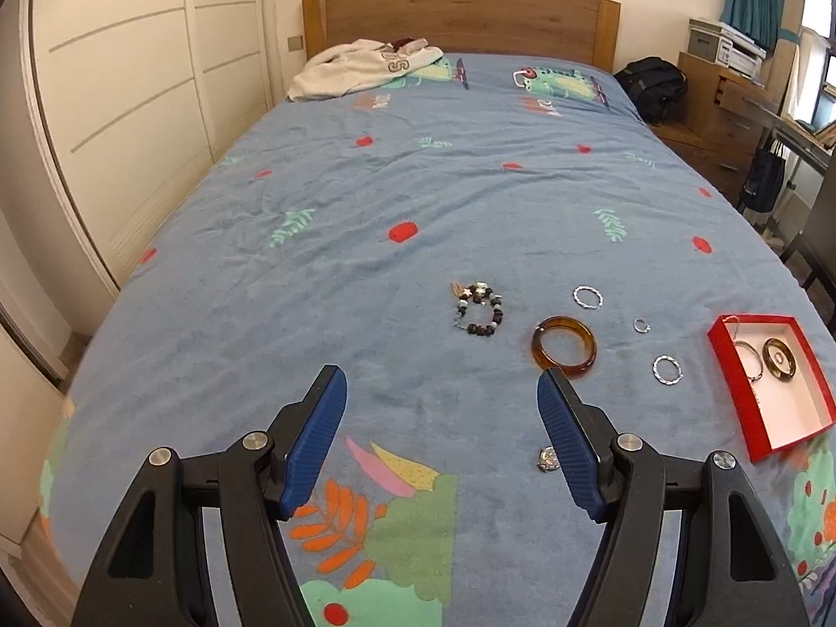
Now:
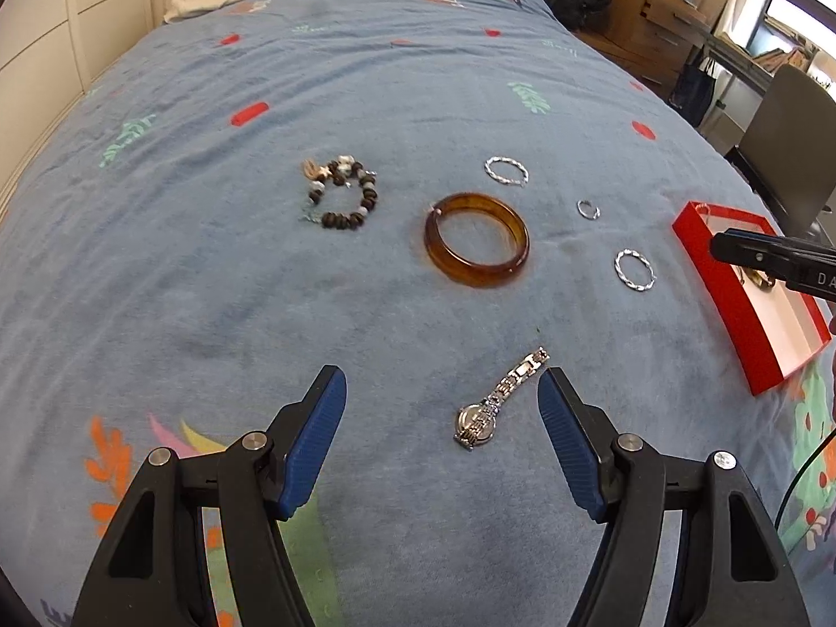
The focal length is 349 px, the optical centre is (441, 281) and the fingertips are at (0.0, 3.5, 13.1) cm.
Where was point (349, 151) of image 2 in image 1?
[483, 277]
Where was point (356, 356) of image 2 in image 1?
[487, 412]
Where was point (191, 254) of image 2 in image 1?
[378, 339]
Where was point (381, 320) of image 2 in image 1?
[503, 394]
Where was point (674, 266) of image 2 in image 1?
[698, 366]
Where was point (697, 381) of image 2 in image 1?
[700, 447]
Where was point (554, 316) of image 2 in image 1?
[606, 399]
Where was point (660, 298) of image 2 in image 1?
[682, 389]
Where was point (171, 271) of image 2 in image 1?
[364, 348]
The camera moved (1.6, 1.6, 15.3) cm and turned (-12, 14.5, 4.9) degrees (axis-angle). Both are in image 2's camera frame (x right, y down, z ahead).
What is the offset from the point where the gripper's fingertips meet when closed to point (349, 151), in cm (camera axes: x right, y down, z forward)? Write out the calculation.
Same point in image 1: (483, 277)
Lens distortion: too large to triangulate
Depth ≈ 28.4 cm
Right of the camera ≈ -8.1 cm
Down from the camera ≈ -11.4 cm
From the fingertips = (right, down, depth) - fingertips = (-8.1, -11.4, 28.4) - (0.0, 3.5, 13.1) = (-8.1, -14.9, 15.3) cm
If I closed now, would that point be between the fingertips? no
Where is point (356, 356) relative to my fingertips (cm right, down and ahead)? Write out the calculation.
Same point in image 1: (487, 412)
Lens distortion: too large to triangulate
Depth ≈ 18.9 cm
Right of the camera ≈ -4.8 cm
Down from the camera ≈ 4.2 cm
From the fingertips = (right, down, depth) - fingertips = (-4.8, 4.2, 18.9) - (0.0, 3.5, 13.1) = (-4.8, 0.7, 5.8) cm
If I closed now, would that point be between the fingertips? no
